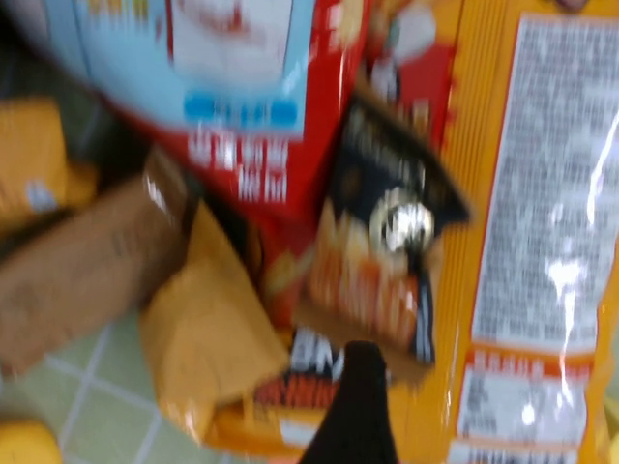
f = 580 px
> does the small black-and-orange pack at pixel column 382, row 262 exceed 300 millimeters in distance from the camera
no
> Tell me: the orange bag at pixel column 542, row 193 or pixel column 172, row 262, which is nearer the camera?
the orange bag at pixel column 542, row 193
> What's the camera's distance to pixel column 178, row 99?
190 millimeters
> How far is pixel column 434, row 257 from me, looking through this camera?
190 millimeters
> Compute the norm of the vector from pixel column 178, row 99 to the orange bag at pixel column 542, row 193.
121 millimeters
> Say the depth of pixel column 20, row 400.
303 millimeters
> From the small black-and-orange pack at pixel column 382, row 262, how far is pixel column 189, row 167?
78 millimeters
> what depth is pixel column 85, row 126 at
263 millimeters
